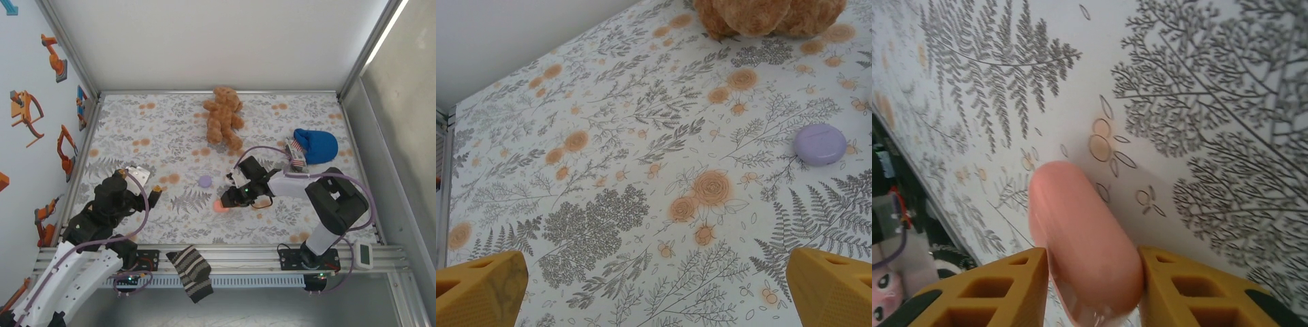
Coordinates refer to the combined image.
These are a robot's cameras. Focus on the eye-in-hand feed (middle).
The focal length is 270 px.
The surface at (700, 12) and the surface at (808, 78) differ in depth, and the closer of them is the surface at (808, 78).
The straight-line distance between the table located at (640, 137) and the surface at (700, 12) is 22.0 centimeters.
Of the surface at (824, 294) and the table located at (640, 137), the one farther from the camera is the table located at (640, 137).
The z-distance from the camera to the surface at (576, 199) is 36.2 centimeters.
Seen from the camera, the surface at (826, 250) lies at a depth of 25.0 centimeters.
The direct distance between the surface at (824, 294) and the surface at (826, 250) works out to 21.5 centimeters.
